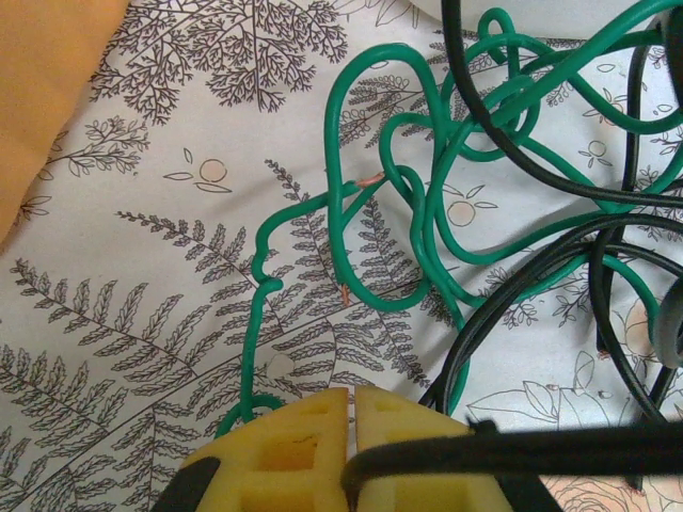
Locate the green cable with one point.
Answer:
[253,341]

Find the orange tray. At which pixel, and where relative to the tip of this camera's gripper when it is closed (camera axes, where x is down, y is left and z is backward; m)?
(43,86), offset (-0.077, 0.078, -0.010)

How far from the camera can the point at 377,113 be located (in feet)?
0.417

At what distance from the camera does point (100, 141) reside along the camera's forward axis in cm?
11.7

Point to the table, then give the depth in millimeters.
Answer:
(129, 321), 108 millimeters

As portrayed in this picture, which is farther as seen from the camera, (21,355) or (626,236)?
(626,236)

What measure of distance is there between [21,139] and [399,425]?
0.363 ft

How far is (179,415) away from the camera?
10.5 centimetres

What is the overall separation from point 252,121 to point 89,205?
0.051 metres

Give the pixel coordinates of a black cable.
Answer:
(512, 453)

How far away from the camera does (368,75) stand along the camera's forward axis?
129 millimetres

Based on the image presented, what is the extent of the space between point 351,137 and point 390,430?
85mm

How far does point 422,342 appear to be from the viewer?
114 millimetres

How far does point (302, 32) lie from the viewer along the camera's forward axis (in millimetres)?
130

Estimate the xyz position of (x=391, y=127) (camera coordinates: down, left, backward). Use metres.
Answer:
(-0.037, -0.013, -0.120)

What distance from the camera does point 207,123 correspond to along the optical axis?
0.121 meters

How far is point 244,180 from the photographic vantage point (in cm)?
11.9

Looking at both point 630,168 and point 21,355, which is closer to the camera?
point 21,355

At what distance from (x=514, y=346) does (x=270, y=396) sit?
0.069 m

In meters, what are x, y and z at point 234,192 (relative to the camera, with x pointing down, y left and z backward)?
(-0.018, 0.031, -0.118)
